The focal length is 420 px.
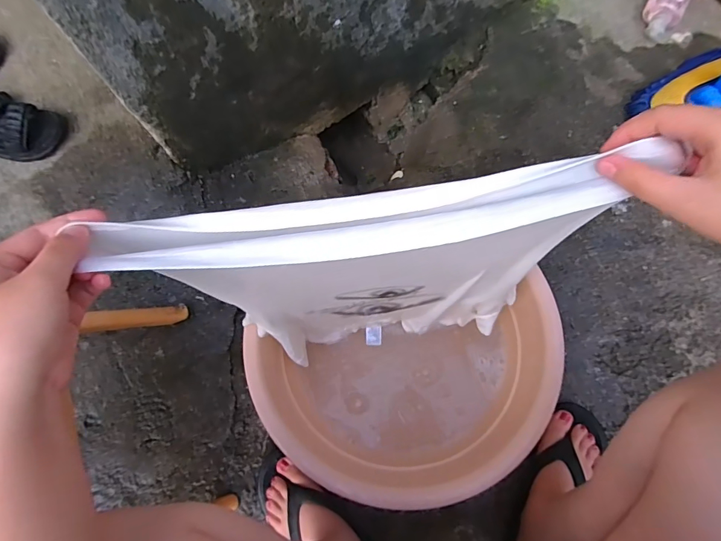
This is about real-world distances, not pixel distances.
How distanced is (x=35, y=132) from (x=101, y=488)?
61.0 cm

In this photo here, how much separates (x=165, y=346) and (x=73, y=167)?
36.3 cm

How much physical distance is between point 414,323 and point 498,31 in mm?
669

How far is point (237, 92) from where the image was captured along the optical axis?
2.274 feet

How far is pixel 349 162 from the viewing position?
3.355 feet

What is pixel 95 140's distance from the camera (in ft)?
2.48

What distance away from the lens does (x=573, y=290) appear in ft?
2.37

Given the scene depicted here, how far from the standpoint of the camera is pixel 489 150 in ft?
2.70

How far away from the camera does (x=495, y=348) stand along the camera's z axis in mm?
679

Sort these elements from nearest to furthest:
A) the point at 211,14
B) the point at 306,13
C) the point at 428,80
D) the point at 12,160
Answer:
the point at 211,14, the point at 306,13, the point at 12,160, the point at 428,80

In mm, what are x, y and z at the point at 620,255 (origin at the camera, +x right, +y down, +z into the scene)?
(457, -27, 731)

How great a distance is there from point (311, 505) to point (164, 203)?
1.877 feet

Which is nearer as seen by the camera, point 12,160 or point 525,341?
point 525,341

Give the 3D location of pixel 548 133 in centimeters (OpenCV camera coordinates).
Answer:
(36.7, -26.6, 81.1)

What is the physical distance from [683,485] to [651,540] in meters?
0.05

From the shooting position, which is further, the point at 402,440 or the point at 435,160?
the point at 435,160

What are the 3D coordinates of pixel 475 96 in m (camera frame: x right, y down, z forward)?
(0.237, -0.357, 0.856)

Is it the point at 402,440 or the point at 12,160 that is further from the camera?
the point at 12,160

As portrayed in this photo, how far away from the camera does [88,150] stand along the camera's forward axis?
0.75 m

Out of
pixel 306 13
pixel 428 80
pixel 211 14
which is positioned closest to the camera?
pixel 211 14

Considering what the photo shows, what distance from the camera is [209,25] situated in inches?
22.80

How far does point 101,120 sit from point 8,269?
633 millimetres

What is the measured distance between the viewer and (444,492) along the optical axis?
20.98 inches
